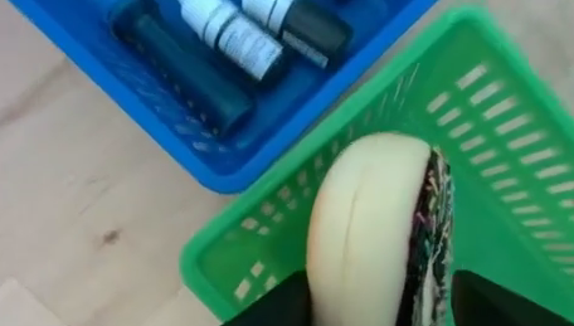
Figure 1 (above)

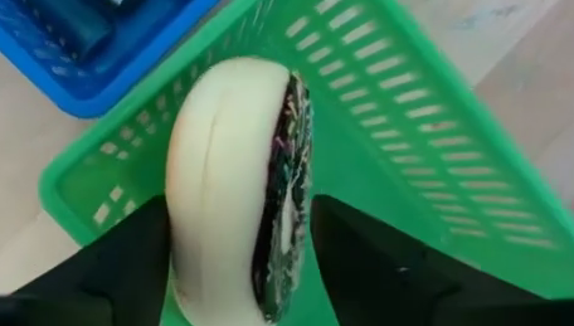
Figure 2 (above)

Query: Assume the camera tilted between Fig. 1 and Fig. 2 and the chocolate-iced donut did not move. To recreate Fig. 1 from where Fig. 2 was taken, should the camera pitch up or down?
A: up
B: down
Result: A: up
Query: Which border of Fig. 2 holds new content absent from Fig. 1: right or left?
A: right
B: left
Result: A: right
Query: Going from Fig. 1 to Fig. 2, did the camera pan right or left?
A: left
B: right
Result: B: right
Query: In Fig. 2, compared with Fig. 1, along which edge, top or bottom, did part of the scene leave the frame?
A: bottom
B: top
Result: B: top
